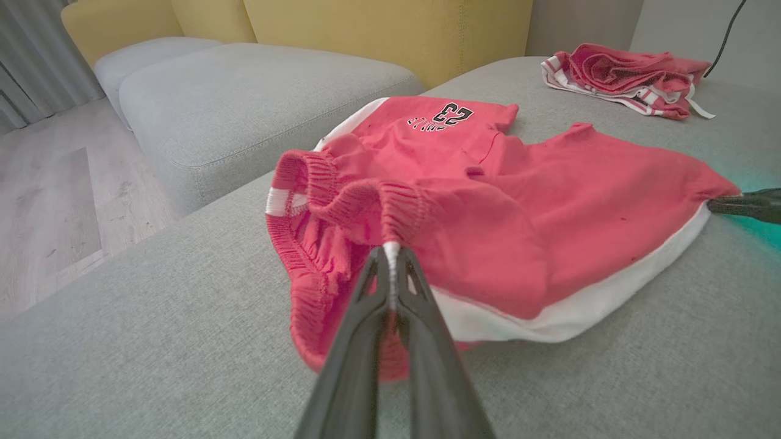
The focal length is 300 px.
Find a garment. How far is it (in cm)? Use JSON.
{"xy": [592, 232], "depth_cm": 18.7}
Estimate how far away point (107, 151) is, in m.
1.466
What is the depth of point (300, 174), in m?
0.201
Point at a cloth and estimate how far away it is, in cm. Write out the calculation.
Pixel: (647, 81)
Edge pixels: (625, 105), (633, 53)
Apparent span = sqrt((633 - 625)^2 + (105 - 53)^2) = 53 px
True span ≈ 5.4 cm
Distance = focal length * true span / apparent span = 300 * 5.4 / 53 = 30.6 cm
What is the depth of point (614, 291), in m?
0.158
